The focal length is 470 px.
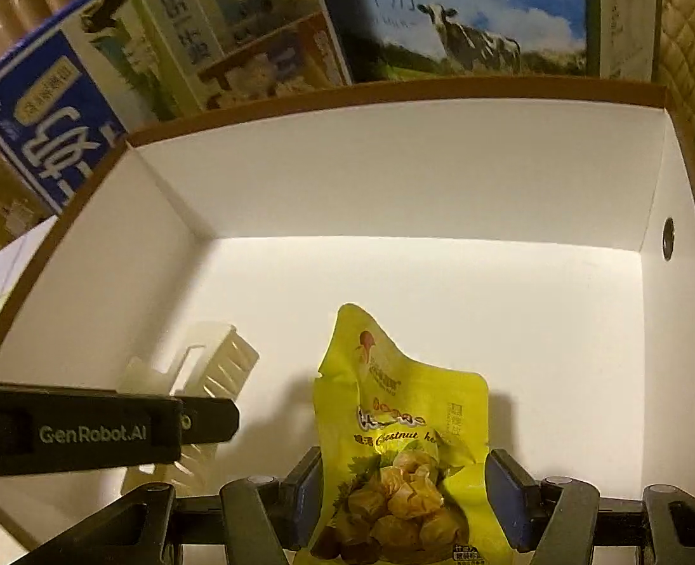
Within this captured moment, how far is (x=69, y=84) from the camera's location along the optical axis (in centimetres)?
28.8

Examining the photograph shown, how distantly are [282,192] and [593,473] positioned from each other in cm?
25.1

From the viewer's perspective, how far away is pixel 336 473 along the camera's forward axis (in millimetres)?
128

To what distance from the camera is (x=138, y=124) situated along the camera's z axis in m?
0.337

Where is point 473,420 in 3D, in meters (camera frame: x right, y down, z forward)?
(0.042, 0.046, 0.150)

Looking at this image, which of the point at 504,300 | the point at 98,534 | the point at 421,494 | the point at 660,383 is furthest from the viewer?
the point at 504,300

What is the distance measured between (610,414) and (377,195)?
183 millimetres

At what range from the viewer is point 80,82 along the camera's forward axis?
0.956 feet

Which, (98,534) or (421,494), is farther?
(421,494)

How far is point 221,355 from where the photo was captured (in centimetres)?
19.6

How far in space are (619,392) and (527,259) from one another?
0.324 ft

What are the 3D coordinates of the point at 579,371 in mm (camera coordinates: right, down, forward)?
(119, 44, 221)

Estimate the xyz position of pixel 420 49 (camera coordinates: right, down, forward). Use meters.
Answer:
(0.053, -0.190, 0.350)

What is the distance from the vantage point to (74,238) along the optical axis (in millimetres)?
277

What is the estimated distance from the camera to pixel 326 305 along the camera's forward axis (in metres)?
0.301

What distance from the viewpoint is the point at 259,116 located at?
26.4cm

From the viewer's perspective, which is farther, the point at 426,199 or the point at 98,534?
the point at 426,199

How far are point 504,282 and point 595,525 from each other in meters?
0.212

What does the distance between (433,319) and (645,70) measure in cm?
26.1

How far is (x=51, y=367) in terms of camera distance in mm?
260

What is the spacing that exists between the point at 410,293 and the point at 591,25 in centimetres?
20.0

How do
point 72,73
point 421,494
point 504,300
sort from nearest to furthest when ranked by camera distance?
point 421,494 < point 504,300 < point 72,73
